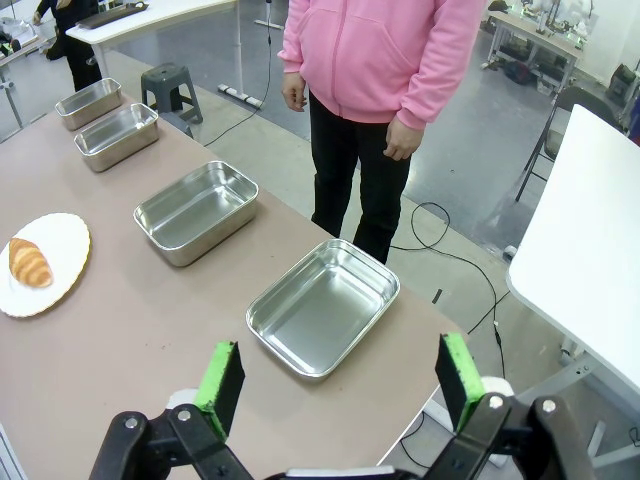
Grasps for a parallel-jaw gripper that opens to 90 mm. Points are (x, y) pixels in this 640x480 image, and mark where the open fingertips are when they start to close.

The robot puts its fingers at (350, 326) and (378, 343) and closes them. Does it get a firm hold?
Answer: Yes

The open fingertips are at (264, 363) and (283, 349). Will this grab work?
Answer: Yes

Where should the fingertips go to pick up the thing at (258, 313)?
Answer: [[355, 320], [378, 342]]

